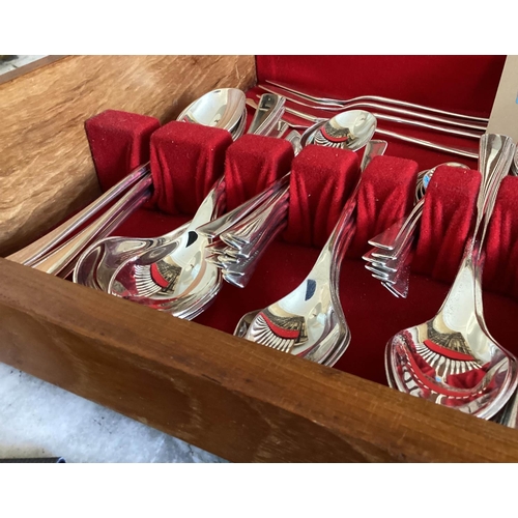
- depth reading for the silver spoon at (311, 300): 0.41 m
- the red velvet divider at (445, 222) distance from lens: 0.43 m
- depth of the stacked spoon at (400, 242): 0.42 m
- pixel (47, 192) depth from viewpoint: 0.49 m
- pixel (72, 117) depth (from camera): 0.50 m
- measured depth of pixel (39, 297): 0.37 m
